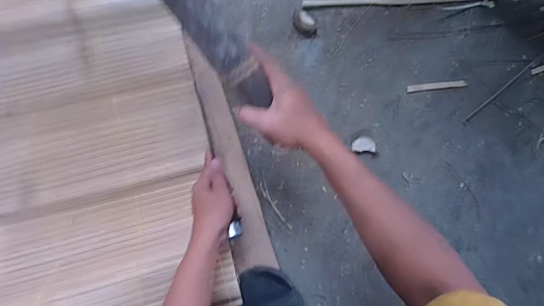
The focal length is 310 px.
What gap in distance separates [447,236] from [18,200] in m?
0.902

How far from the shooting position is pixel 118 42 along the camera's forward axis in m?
0.611

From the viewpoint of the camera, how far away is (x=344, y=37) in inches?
28.03

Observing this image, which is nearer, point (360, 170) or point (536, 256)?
point (360, 170)

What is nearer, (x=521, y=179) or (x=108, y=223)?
(x=108, y=223)

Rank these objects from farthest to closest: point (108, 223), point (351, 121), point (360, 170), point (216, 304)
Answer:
1. point (351, 121)
2. point (108, 223)
3. point (216, 304)
4. point (360, 170)

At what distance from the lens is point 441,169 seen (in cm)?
70.2

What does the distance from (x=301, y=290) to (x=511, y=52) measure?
75.7 centimetres

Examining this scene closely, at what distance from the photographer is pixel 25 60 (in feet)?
2.020

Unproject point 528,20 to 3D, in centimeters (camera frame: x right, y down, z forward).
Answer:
(62.5, -32.3, 72.7)

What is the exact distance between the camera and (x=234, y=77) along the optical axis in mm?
380

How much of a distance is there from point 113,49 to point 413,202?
720 millimetres

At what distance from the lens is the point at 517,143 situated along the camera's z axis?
2.377ft

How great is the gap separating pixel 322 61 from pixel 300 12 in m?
0.126

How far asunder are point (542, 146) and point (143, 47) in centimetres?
93.7

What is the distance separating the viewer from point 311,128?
39.1 centimetres

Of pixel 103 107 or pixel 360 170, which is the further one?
pixel 103 107

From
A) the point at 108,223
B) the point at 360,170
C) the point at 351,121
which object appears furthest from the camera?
the point at 351,121

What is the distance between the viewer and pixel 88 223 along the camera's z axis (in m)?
0.623

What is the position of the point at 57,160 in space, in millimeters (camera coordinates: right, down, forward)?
(-434, 15, 626)

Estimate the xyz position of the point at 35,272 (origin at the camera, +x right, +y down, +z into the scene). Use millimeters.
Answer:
(-443, 223, 591)

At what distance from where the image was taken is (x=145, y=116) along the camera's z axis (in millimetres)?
638

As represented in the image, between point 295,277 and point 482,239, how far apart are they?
0.429 metres
